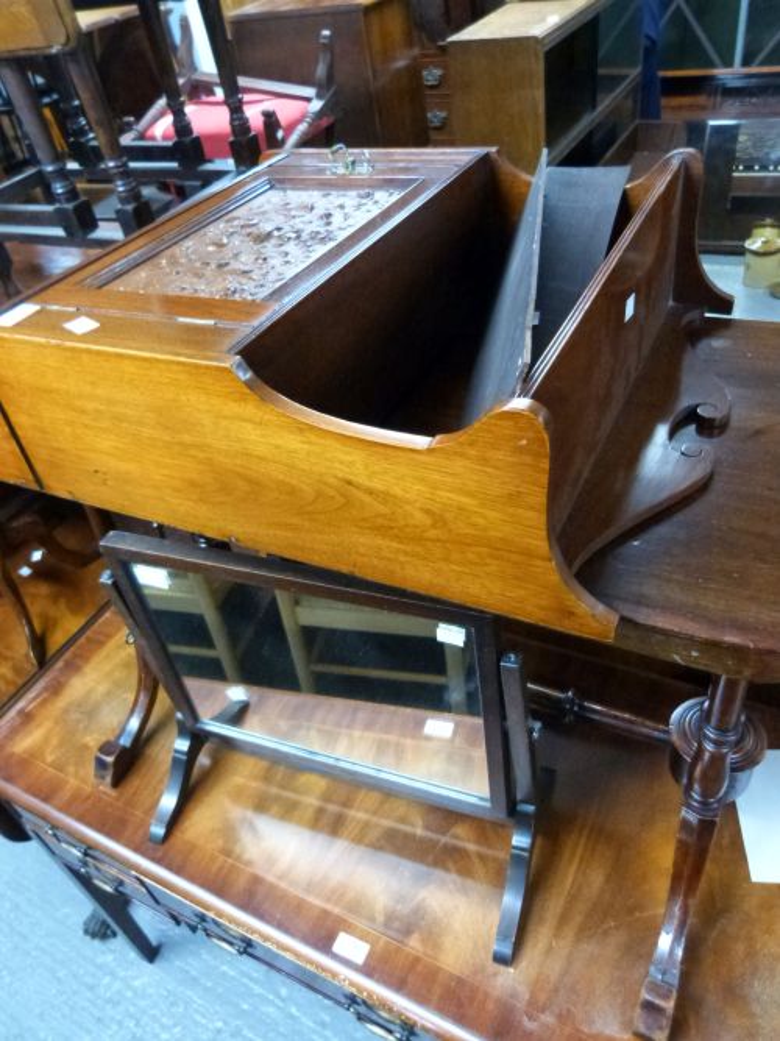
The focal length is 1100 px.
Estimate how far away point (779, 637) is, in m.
0.941
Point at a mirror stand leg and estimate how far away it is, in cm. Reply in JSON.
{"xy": [515, 885], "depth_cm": 132.7}
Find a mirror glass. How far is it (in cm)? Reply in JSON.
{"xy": [326, 673], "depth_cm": 134.5}
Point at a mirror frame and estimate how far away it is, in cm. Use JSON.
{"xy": [329, 589], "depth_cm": 117.1}
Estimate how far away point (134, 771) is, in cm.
160.3
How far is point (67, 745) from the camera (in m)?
1.671
